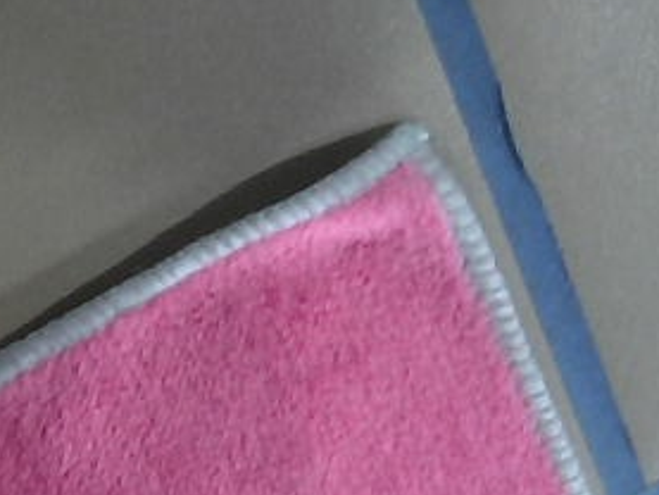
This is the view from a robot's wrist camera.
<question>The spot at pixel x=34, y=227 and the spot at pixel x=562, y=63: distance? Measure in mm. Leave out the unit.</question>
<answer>114</answer>
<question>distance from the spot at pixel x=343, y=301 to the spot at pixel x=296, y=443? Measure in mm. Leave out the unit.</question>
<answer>32</answer>
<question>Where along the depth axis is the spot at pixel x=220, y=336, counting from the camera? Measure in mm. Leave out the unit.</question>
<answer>222</answer>
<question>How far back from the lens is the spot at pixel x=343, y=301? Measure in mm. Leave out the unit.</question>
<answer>230</answer>
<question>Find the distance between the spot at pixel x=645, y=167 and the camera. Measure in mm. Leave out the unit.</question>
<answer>252</answer>
